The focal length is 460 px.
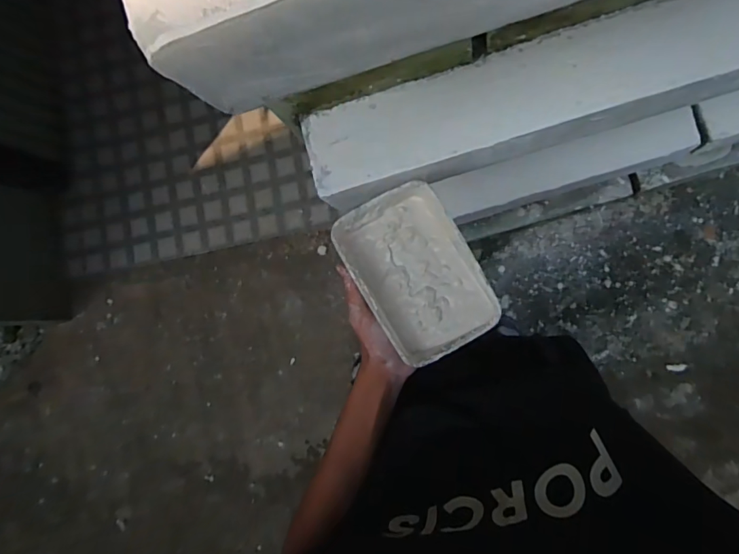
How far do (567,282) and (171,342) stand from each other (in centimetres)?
137.8

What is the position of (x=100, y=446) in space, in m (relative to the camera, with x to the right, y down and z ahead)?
(-0.920, 0.586, 1.710)

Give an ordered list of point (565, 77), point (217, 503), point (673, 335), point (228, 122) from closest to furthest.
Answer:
point (565, 77)
point (673, 335)
point (217, 503)
point (228, 122)

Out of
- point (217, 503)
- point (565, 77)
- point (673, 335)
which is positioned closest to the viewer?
point (565, 77)

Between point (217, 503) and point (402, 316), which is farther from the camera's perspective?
point (217, 503)

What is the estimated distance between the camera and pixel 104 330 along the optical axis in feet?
5.822

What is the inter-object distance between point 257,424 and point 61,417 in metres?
0.709

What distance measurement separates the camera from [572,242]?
144.5 cm

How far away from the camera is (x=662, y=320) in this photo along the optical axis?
4.536ft

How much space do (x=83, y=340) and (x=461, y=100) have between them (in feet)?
5.826

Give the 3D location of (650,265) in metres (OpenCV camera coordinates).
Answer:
(0.908, -0.037, 1.407)

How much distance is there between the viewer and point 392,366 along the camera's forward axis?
18.91 inches

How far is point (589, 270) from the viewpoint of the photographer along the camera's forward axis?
1443 mm

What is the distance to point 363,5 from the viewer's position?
21.9 cm

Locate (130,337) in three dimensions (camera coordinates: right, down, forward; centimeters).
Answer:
(-84.9, 21.9, 176.9)

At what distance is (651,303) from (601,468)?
129.3 centimetres

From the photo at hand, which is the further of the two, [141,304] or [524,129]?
[141,304]

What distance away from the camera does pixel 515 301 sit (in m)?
1.477

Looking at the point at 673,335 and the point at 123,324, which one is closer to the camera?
the point at 673,335

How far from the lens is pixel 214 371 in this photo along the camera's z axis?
1706 mm

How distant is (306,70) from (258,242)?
4.942ft

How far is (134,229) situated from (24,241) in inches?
17.59

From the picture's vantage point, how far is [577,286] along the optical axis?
1447 mm
